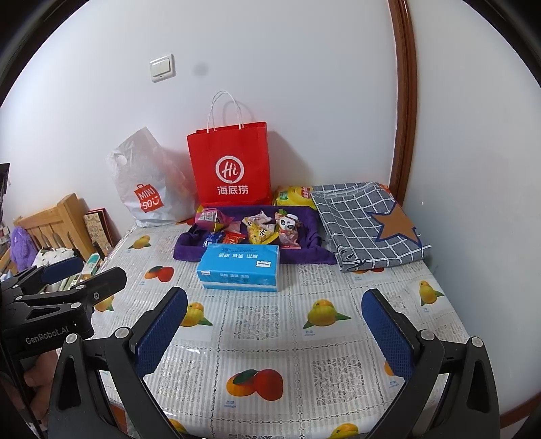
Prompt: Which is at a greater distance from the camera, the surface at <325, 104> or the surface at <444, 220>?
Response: surface at <325, 104>

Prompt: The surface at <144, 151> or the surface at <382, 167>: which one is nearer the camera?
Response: surface at <144, 151>

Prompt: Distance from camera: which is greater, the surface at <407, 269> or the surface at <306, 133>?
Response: surface at <306, 133>

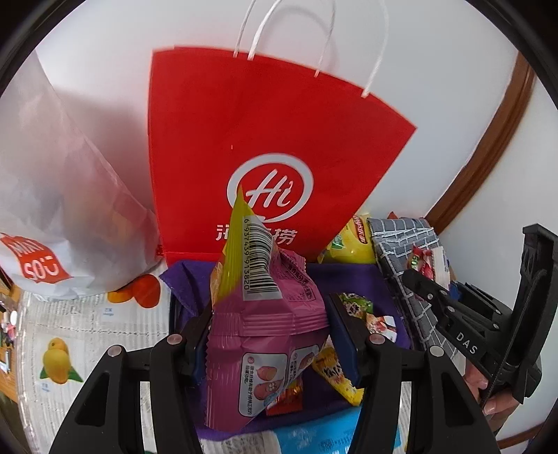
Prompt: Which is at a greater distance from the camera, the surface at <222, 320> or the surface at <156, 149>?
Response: surface at <156, 149>

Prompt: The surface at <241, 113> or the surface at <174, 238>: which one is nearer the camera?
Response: surface at <241, 113>

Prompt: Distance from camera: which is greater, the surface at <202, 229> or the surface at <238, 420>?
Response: surface at <202, 229>

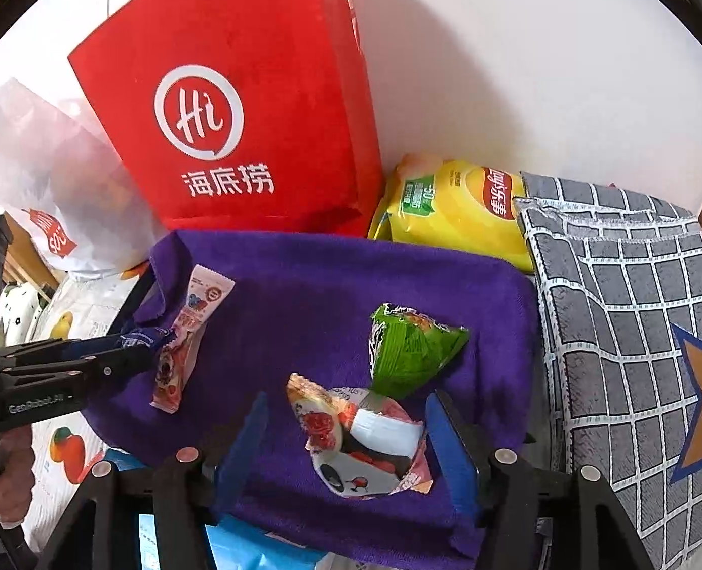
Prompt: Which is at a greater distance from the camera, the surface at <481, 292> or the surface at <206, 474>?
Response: surface at <481, 292>

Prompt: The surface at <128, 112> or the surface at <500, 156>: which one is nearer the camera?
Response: surface at <128, 112>

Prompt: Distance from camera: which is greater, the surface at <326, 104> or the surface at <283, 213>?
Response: surface at <283, 213>

